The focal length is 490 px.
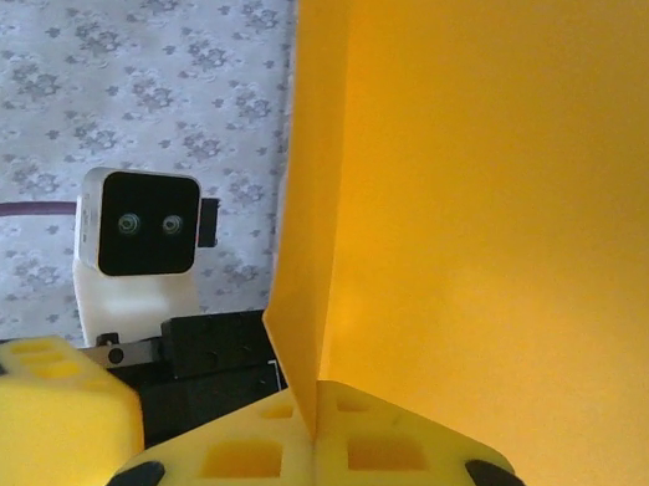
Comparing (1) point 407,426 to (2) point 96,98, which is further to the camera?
(2) point 96,98

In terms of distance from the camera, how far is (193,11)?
22.75 inches

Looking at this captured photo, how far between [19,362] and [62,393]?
0.02 meters

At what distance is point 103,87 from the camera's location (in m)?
0.56

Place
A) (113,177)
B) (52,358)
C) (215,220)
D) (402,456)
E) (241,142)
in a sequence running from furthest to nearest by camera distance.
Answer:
1. (241,142)
2. (215,220)
3. (113,177)
4. (52,358)
5. (402,456)

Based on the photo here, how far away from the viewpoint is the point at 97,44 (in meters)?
0.55

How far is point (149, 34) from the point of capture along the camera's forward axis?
565mm

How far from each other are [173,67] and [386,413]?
1.948 feet

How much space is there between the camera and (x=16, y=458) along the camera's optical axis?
104 mm

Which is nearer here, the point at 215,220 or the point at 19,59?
the point at 215,220

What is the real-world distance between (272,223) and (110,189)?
1.637ft

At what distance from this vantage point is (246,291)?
691 millimetres

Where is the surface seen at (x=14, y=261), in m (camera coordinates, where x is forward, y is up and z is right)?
(0.562, -0.022, -0.368)

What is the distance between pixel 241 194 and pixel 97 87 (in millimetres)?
219

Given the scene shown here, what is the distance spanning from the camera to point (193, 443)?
7.0 cm

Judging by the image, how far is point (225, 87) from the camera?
0.61m

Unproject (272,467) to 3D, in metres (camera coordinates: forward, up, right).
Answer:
(0.072, -0.033, -0.008)
